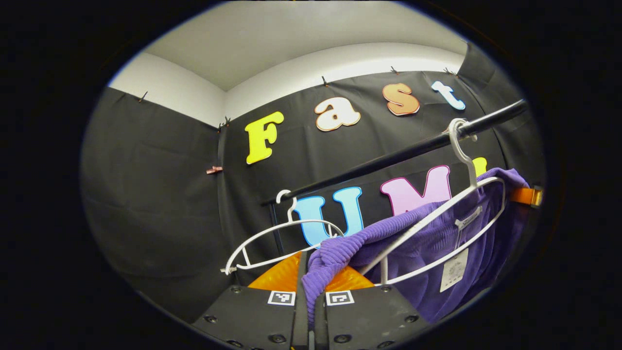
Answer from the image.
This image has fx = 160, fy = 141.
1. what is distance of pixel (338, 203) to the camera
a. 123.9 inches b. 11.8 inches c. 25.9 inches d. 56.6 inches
c. 25.9 inches
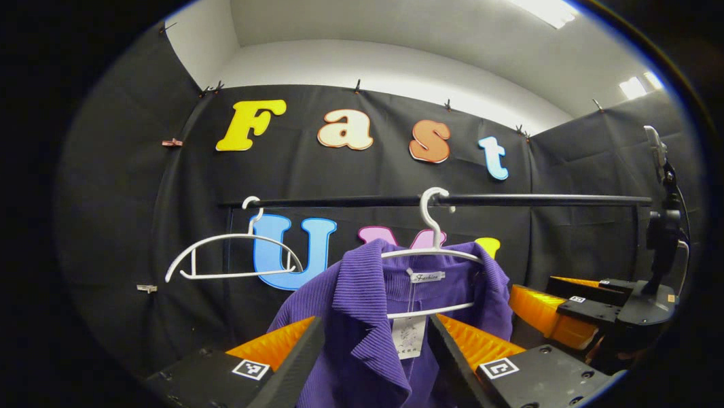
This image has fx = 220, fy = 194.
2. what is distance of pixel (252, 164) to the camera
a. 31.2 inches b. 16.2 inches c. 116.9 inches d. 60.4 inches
a. 31.2 inches
